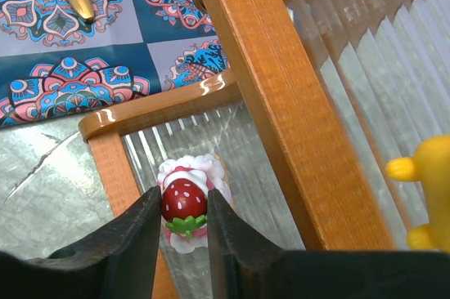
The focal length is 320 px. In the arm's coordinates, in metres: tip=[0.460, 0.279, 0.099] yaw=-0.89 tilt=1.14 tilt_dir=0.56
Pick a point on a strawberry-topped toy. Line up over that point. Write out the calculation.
Strawberry-topped toy: pixel (190, 167)
Going straight down, the gripper lands at: (182, 196)
Offset right in the picture ~ 0.006 m
Offset up in the picture ~ 0.016 m
Picture right, in the arm's axes = (cos(yaw), sin(yaw)) = (cos(-0.89), sin(-0.89)) = (0.629, -0.777)
Picture up, in the arm's axes = (-sin(yaw), cos(yaw)) = (0.777, 0.629)
Move = offset right * picture right + offset up * picture up = 0.006 * (0.629, -0.777) + 0.016 * (0.777, 0.629) = (0.016, 0.005) m
Goal = tip + move = (0.460, 0.279) + (0.016, 0.005) = (0.476, 0.284) m
Length of the move = sqrt(0.016**2 + 0.005**2) = 0.017 m
Lined up before moving (within 0.02 m)? 0.017 < 0.02, so yes
